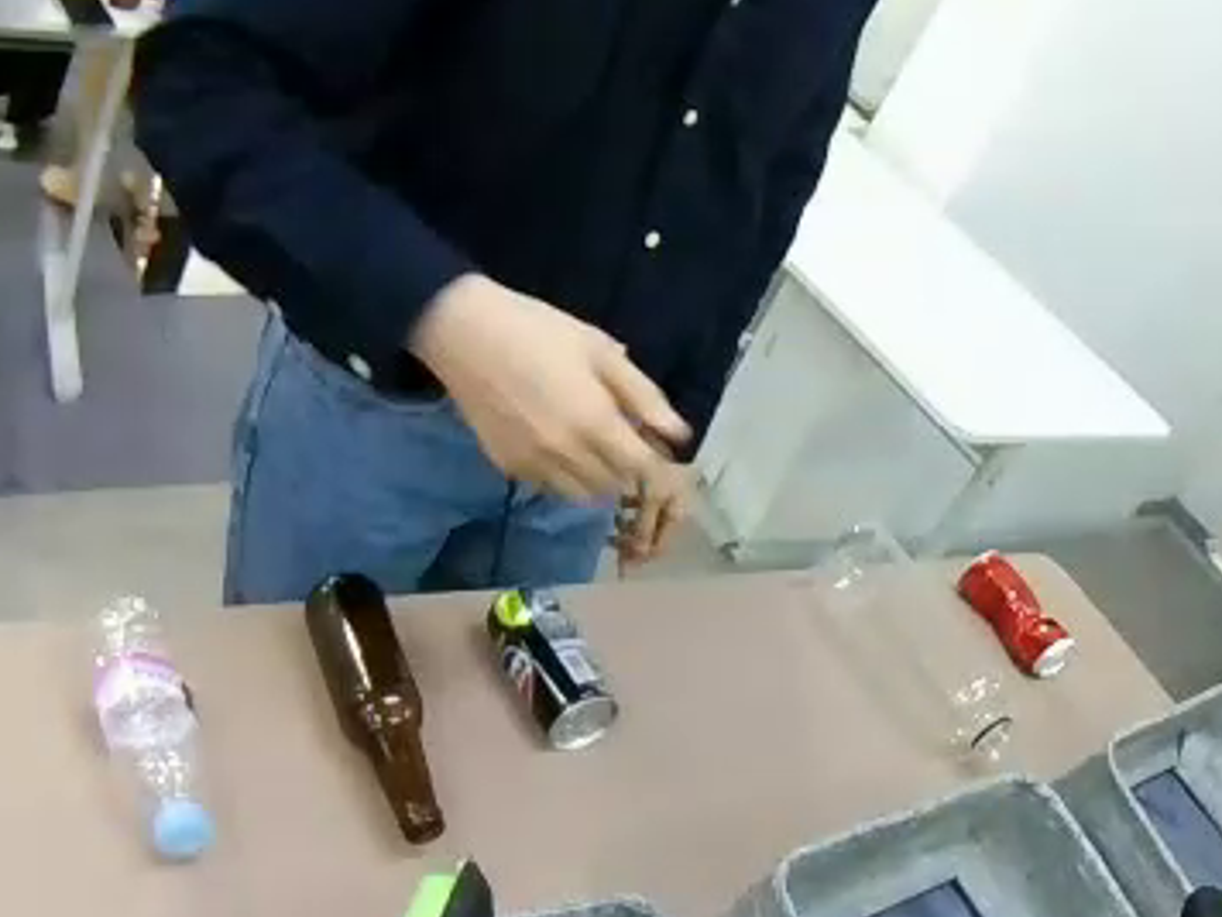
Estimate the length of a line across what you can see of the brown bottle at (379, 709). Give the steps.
Actual span ≈ 4.7 cm
Endpoints: (340, 724), (421, 694)
Span in pixels = √((421 − 340)² + (724 − 694)²) = 86 px
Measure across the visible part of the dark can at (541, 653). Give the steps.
Actual span ≈ 10.4 cm
Endpoints: (508, 590), (588, 742)
Span in pixels = √((588 − 508)² + (742 − 590)²) = 172 px
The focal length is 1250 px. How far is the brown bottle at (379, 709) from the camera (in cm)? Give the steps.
Distance from the camera = focal length × actual span ÷ span in pixels = 1250 × 4.7 ÷ 86 = 68.3 cm
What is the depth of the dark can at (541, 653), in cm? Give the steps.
Distance from the camera = focal length × actual span ÷ span in pixels = 1250 × 10.4 ÷ 172 = 75.6 cm
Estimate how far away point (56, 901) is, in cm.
52.2
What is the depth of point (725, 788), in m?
0.735
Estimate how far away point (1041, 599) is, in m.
0.962
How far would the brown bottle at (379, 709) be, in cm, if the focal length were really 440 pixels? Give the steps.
Distance from the camera = focal length × actual span ÷ span in pixels = 440 × 4.7 ÷ 86 = 24.0 cm
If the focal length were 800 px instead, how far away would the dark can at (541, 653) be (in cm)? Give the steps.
Distance from the camera = focal length × actual span ÷ span in pixels = 800 × 10.4 ÷ 172 = 48.4 cm
